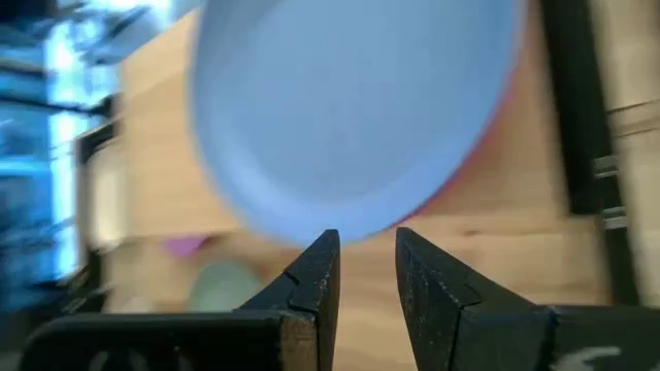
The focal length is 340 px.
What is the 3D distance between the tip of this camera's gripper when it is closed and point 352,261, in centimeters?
27.1

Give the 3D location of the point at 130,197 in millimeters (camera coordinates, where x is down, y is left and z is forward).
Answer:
(12, 218, 353)

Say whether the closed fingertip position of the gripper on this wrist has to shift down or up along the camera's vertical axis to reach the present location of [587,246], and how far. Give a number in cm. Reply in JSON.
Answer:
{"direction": "down", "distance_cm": 2.8}

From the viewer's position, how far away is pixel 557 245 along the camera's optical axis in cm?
26.4

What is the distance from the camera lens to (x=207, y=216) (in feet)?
0.913

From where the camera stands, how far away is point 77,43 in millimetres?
2671

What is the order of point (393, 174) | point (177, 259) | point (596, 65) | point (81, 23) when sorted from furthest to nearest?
point (81, 23), point (177, 259), point (596, 65), point (393, 174)

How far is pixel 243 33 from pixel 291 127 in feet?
0.251

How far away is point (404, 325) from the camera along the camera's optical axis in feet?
1.106

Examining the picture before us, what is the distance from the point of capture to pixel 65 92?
280.1 centimetres

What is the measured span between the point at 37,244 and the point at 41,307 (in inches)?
106.86

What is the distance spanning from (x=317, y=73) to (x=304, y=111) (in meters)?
0.024

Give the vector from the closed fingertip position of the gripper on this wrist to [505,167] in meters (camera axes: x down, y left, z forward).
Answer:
(-0.027, -0.070, 0.048)

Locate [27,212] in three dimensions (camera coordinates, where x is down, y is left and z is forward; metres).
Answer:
(0.217, 2.522, 2.708)

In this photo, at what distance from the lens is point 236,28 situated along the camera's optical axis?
0.223 meters

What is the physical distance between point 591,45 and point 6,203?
12.174ft

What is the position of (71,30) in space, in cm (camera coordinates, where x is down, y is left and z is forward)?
(-122.7, 208.1, 260.8)

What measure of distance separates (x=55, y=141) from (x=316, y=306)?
3.660 meters

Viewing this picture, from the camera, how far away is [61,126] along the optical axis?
9.139ft

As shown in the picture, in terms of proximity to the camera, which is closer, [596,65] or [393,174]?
[393,174]

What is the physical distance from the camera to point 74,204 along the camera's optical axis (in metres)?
0.780

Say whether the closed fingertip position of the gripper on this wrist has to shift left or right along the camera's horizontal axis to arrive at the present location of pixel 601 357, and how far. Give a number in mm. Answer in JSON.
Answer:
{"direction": "right", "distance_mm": 19}

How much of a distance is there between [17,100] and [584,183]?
3.418m

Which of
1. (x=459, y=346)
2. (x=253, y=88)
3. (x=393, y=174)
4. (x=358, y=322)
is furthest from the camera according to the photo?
(x=358, y=322)

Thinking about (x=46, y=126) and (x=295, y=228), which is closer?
(x=295, y=228)

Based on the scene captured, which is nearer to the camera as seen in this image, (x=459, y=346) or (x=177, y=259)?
(x=459, y=346)

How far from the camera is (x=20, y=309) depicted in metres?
0.621
